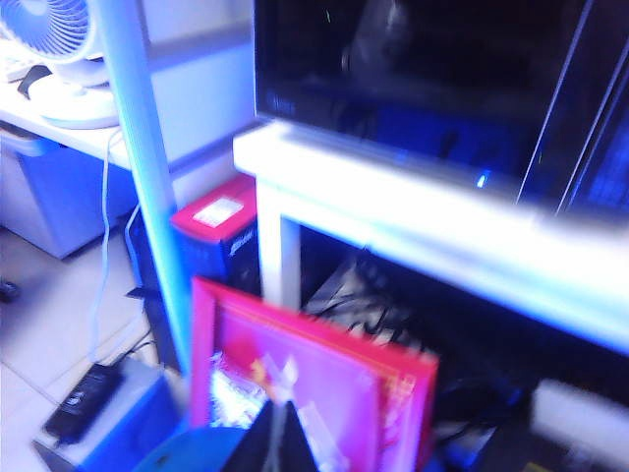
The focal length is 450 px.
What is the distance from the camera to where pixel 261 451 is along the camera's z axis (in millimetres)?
79

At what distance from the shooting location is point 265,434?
3.29 inches
